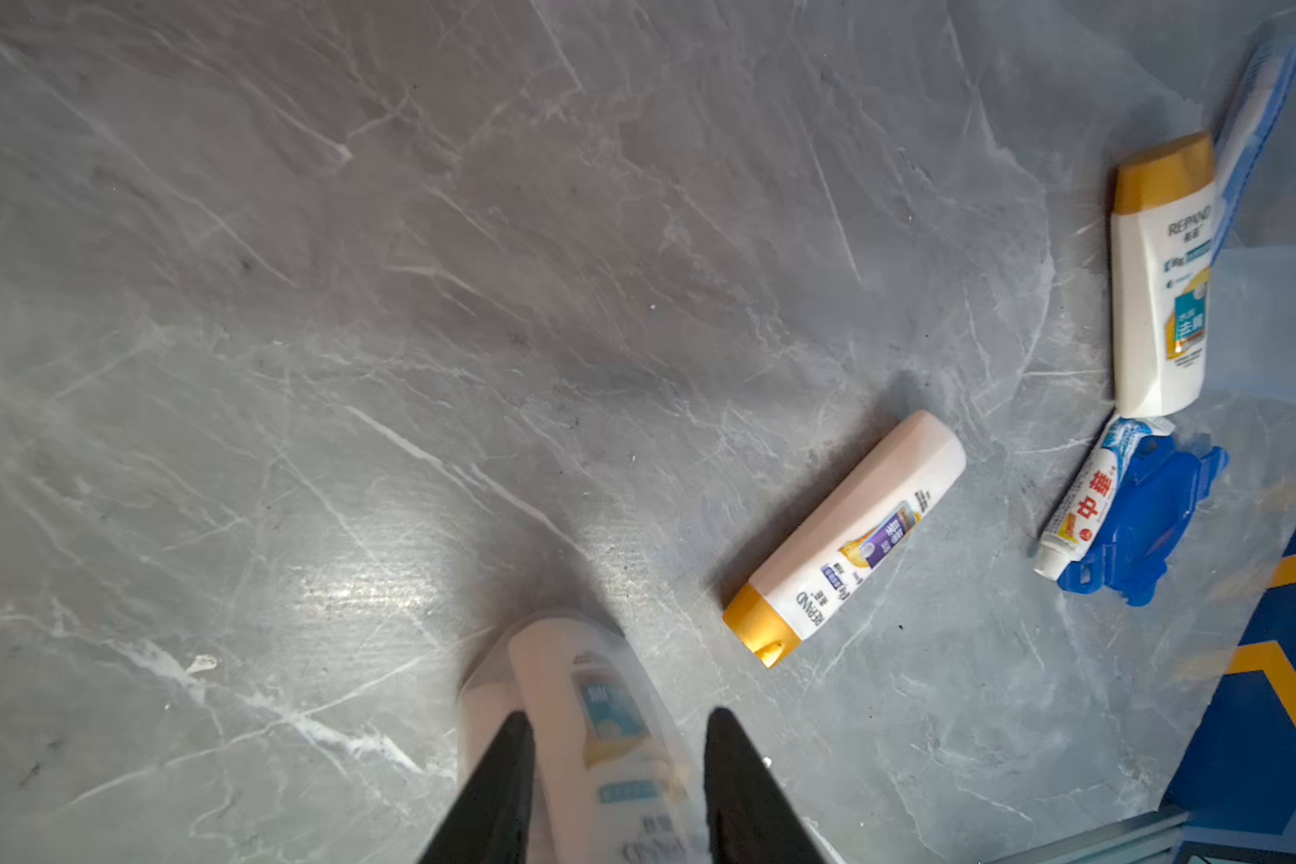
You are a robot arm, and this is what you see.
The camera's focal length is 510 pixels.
The camera is separated from the blue lid @ [1167, 480] by thirty centimetres.
The breadth of the bottle @ [812, 575] is about three centimetres.
In the real scene, the blue lid @ [1167, 480] and the bottle @ [812, 575] are separated by twenty-six centimetres, point to point.
The span of the bottle @ [812, 575] along its longest direction is twelve centimetres.
